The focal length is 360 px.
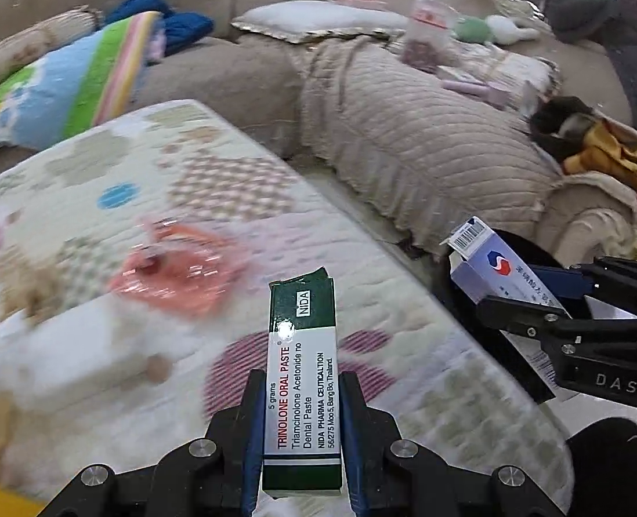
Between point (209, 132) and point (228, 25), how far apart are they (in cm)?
135.4

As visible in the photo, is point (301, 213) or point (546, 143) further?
point (546, 143)

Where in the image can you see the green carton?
(302, 382)

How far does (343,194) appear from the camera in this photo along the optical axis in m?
1.164

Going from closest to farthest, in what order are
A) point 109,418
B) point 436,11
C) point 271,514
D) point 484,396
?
point 271,514 < point 109,418 < point 484,396 < point 436,11

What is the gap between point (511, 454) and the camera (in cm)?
19.2

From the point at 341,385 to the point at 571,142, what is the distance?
0.888 metres

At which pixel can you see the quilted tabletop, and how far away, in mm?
[167,191], 330 mm

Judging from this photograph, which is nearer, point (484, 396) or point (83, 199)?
point (484, 396)

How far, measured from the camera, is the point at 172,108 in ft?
1.525

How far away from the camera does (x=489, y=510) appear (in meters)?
0.057

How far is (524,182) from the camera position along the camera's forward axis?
0.685 m

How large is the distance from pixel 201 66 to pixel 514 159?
0.880 meters

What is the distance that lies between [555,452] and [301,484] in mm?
226

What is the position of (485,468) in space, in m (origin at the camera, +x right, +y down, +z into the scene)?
(0.112, 0.133, 0.185)

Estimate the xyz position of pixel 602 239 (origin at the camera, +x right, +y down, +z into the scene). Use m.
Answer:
(0.563, -0.057, 0.544)

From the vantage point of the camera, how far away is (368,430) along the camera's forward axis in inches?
3.20

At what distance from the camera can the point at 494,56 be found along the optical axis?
967mm

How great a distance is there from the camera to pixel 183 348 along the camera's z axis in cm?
22.3
